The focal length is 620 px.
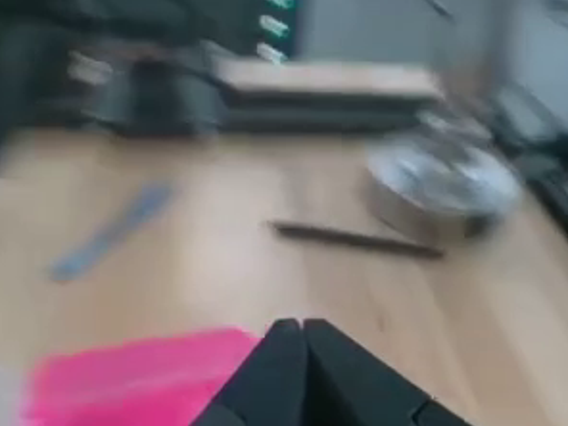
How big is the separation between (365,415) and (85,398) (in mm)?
322

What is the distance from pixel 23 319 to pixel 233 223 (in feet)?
0.611

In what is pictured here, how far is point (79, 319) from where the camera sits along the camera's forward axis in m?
0.413

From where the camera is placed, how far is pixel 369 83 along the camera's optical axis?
0.750m

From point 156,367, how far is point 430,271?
0.783ft

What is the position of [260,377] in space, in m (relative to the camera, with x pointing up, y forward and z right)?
(-0.021, 0.079, -0.003)

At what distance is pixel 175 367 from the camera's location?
14.63 inches

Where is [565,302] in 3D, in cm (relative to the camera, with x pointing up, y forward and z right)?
(-6.9, 48.7, 21.6)

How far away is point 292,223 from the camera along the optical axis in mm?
523

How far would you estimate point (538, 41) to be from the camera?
383.4cm

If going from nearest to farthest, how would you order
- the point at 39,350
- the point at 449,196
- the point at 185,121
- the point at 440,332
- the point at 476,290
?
1. the point at 39,350
2. the point at 440,332
3. the point at 476,290
4. the point at 449,196
5. the point at 185,121

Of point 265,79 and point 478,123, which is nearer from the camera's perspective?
point 478,123

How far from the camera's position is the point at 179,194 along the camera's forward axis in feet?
1.792

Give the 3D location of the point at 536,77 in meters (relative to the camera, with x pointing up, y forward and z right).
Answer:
(0.701, 3.361, 1.310)

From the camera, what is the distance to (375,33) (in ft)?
11.055

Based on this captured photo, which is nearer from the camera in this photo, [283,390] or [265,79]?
[283,390]

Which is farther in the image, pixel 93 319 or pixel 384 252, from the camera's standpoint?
pixel 384 252

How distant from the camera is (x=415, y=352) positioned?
1.400 ft

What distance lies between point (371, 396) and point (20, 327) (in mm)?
378

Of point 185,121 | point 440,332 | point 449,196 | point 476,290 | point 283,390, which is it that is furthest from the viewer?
point 185,121

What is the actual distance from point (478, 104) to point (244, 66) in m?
0.332

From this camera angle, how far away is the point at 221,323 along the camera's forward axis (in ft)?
1.396

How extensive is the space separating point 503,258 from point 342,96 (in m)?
0.273
